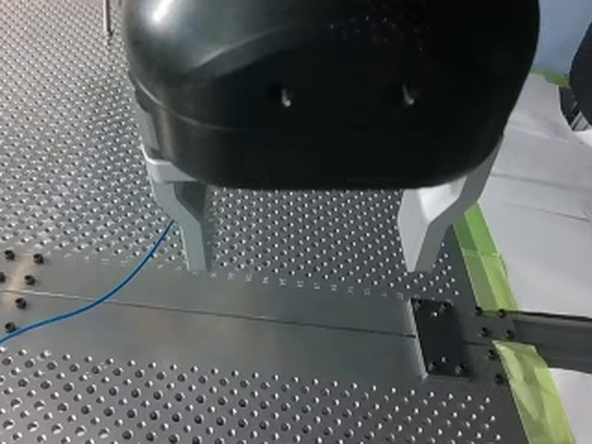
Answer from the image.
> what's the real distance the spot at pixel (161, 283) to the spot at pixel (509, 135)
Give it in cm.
68.7
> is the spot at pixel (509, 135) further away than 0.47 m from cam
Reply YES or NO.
YES
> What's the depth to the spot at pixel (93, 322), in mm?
549
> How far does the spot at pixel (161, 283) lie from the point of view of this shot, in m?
0.601
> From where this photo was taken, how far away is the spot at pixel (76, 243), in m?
0.617
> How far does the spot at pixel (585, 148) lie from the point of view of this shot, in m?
1.038
